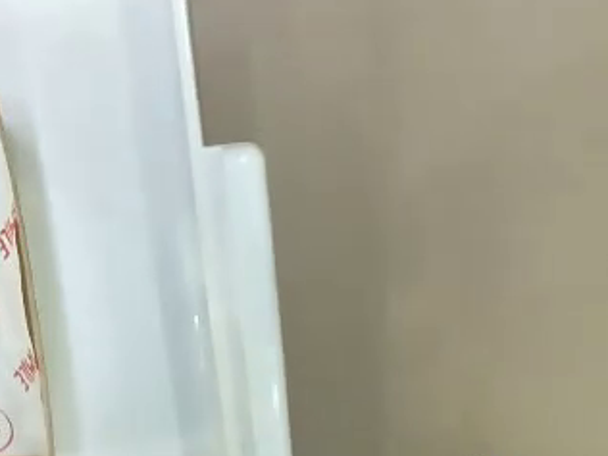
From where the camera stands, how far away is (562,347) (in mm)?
242

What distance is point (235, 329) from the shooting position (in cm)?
20.5

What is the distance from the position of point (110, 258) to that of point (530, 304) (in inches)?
5.57

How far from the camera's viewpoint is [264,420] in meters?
0.212

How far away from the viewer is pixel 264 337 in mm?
205

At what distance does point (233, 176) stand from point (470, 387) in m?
0.111

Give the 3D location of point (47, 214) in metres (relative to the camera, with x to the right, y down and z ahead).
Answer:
(-0.073, -0.005, 0.190)

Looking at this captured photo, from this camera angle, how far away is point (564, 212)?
0.233 m

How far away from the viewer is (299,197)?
0.688 ft

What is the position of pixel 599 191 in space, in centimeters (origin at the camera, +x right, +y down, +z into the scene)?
(10.6, -1.5, 23.6)

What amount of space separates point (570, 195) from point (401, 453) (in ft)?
0.350

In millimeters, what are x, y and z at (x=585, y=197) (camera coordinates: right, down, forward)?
(100, -12, 235)

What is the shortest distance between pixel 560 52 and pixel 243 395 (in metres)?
0.156

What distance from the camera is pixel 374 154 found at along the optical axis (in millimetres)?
213

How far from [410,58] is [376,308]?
7.9cm

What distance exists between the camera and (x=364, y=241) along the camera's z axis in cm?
21.7

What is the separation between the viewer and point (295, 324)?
0.705ft

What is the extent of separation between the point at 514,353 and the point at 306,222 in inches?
3.54
